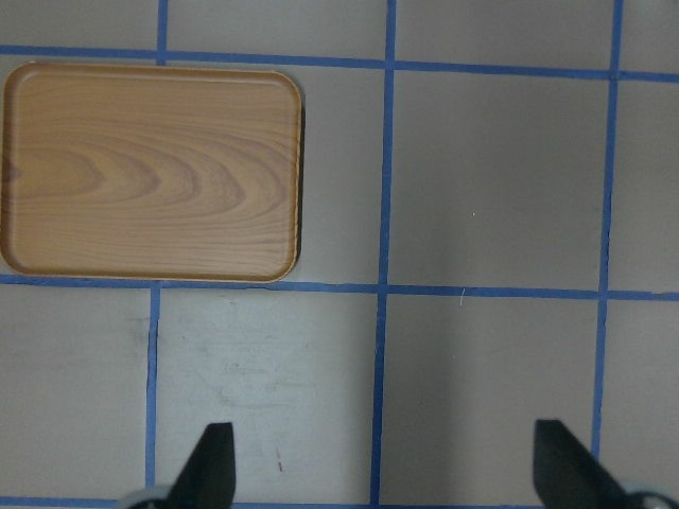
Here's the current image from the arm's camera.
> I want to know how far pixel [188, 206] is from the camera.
0.524 m.
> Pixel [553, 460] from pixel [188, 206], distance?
0.462 m.
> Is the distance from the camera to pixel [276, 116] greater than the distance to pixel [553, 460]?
Yes.
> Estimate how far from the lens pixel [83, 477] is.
0.526 m.
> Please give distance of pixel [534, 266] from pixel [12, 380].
0.576 m.
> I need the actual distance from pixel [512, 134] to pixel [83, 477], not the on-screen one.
0.595 m.
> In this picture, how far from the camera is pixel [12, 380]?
0.522 m.
